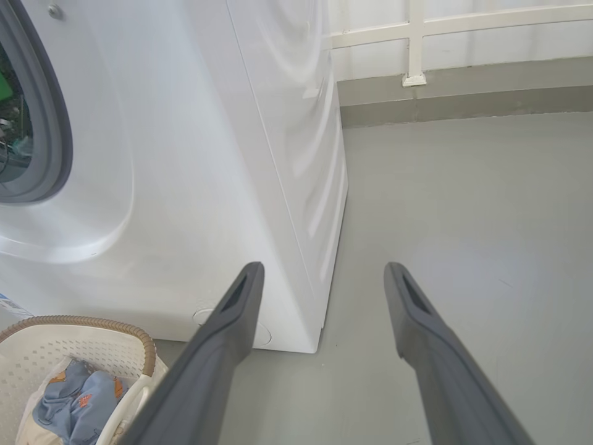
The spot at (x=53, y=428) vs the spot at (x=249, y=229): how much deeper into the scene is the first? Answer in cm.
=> around 11.9 cm
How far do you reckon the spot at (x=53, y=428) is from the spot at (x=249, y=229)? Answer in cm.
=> around 37.8 cm
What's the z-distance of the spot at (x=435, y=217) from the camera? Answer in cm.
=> around 59.3 cm
